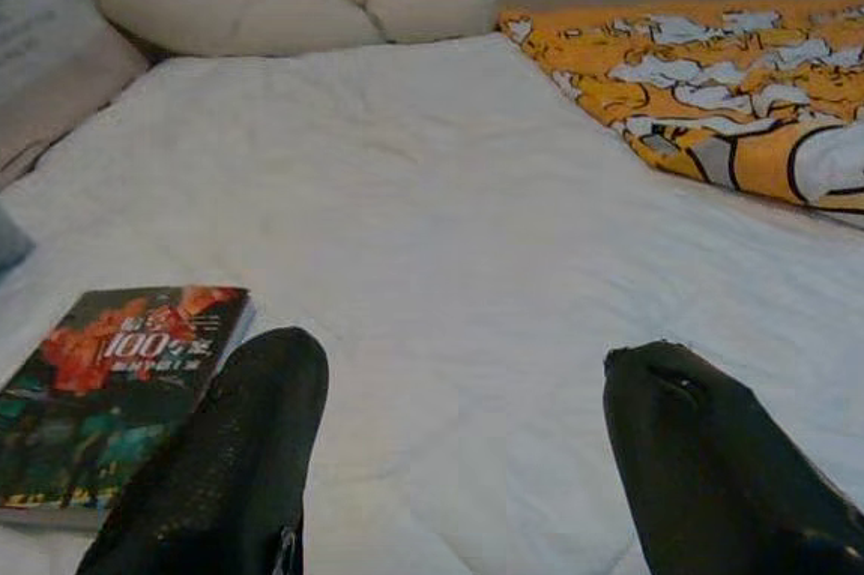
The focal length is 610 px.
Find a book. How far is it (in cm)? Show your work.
Pixel: (96, 383)
Opposite edges: (2, 508), (194, 285)
Size in the image = √((194 - 2)² + (508 - 285)²) = 294 px
Physical size ≈ 20.4 cm
Distance = focal length × physical size / size in the image = 610 × 20.4 / 294 = 42.3 cm
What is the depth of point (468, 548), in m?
0.312
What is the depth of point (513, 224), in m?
0.567
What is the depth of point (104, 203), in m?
0.657
